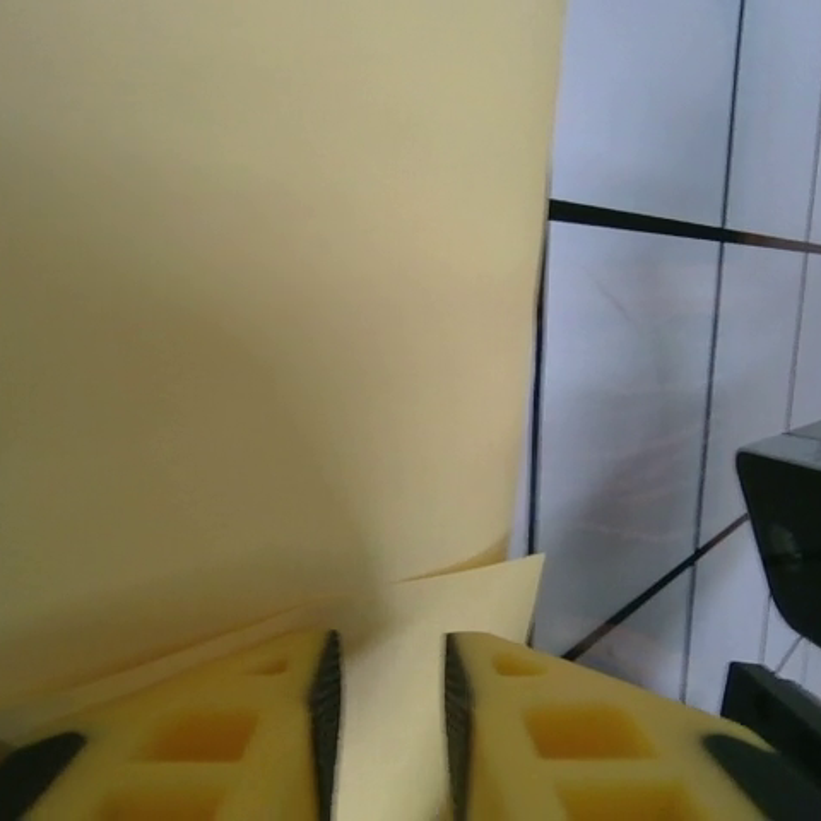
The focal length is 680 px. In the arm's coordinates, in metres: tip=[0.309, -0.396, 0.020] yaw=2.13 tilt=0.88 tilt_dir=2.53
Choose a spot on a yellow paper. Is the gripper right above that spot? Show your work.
Yellow paper: pixel (231, 235)
Spot straight below the gripper: (339, 636)
Error right in the image ≈ -0.017 m
Error up in the image ≈ 0.056 m
Image right, in the arm's axes = (cos(yaw), sin(yaw)) = (cos(2.13), sin(2.13)) = (-0.531, 0.848)
Image up, in the arm's axes = (-sin(yaw), cos(yaw)) = (-0.848, -0.531)
Move = error right · image right + error up · image up = -0.017 · (-0.531, 0.848) + 0.056 · (-0.848, -0.531) = (-0.038, -0.044) m
Target = tip + move = (0.309, -0.396) + (-0.038, -0.044) = (0.271, -0.440) m
Length of the move = √((-0.038)² + (-0.044)²) = 0.058 m
Lined up (within 0.02 m)? 0.058 ≥ 0.02, so no
